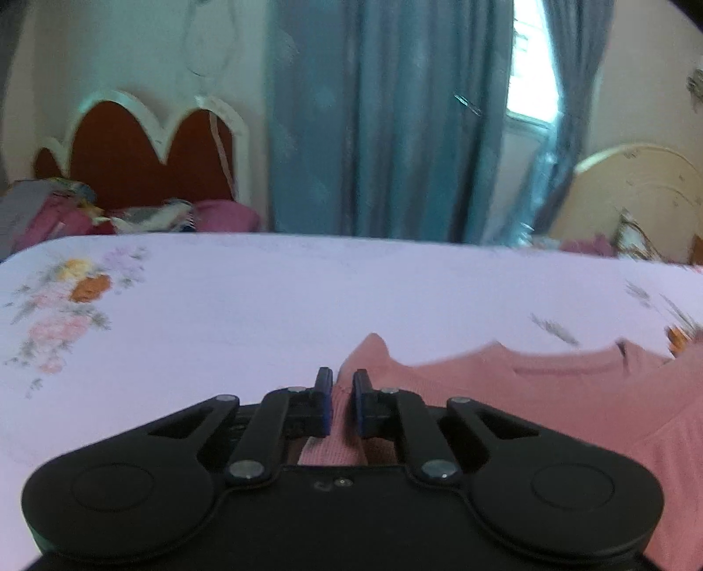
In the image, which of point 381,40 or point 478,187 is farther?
point 478,187

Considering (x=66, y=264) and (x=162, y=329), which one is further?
(x=66, y=264)

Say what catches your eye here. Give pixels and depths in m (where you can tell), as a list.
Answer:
- cream headboard (637, 193)
- bright window (527, 62)
- pale lilac floral sheet (263, 299): 0.310 m
- red scalloped headboard (144, 153): 1.109 m
- small pink knit garment (549, 395): 0.215 m

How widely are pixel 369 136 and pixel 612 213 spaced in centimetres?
118.8

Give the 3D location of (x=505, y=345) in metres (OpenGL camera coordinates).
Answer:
(0.145, -0.043, -0.271)

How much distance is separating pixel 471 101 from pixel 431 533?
1.227 meters

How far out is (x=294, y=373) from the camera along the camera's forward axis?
236 millimetres

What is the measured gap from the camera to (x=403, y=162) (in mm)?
1097

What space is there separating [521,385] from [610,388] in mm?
101

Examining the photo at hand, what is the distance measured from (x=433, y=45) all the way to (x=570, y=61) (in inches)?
22.40

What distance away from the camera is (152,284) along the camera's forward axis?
0.320 m

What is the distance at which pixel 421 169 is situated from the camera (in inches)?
44.01

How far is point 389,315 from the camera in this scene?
301 mm

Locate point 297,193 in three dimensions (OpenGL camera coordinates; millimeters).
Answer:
(-176, 394, -1176)

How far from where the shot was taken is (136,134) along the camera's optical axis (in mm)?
1065

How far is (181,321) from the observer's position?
0.275 meters

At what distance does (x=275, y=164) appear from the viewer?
3.699ft
